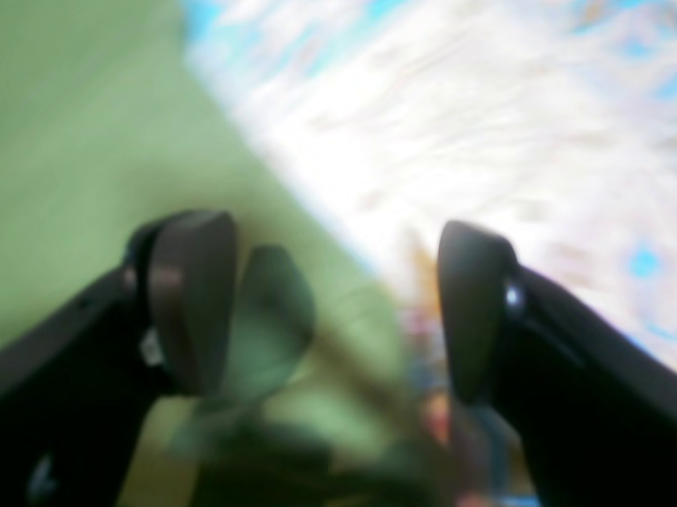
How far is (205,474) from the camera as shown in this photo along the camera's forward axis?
0.399 feet

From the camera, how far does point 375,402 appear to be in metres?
0.128

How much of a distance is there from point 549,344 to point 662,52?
13.7 centimetres

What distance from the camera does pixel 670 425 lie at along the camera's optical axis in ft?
0.176

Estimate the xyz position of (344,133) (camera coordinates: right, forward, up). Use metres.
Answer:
(0.002, 0.144, 0.039)

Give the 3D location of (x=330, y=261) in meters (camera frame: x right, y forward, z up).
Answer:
(-0.003, 0.136, -0.003)

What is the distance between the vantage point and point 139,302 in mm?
80

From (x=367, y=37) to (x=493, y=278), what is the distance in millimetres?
106

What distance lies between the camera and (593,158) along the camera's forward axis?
0.143 m

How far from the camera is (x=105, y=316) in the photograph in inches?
2.94

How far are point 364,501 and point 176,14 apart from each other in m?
0.168

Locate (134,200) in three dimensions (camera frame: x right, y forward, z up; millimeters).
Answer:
(-58, 124, 15)

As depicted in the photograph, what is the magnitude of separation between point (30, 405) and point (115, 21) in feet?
0.462

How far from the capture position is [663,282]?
5.33 inches

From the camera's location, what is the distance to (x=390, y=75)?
0.148 m

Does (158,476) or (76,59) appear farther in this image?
(76,59)

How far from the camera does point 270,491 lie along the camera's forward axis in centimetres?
12.2

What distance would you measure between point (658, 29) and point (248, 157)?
0.144 metres
